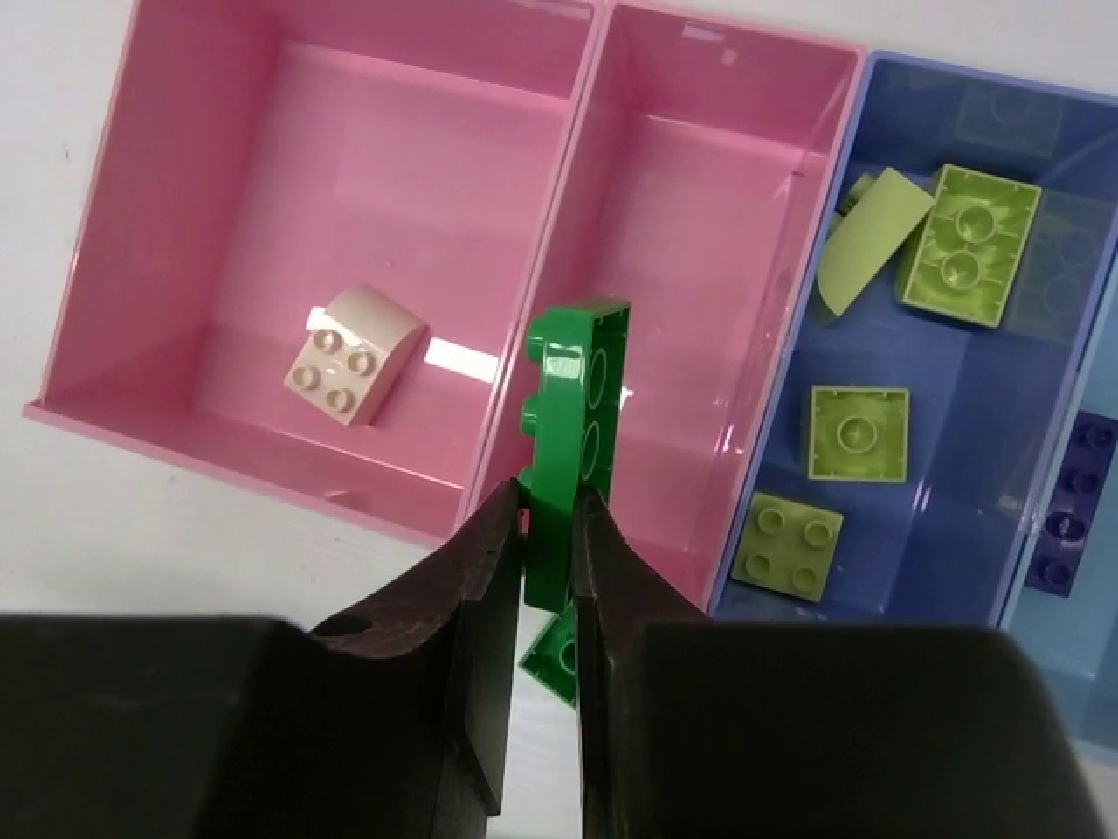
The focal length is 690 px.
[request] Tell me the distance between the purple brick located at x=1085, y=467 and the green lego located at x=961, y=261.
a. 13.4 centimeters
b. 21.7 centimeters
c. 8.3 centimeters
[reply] c
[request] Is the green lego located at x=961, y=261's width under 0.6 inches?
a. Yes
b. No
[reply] b
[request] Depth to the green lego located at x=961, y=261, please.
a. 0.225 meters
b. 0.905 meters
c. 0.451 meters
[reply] a
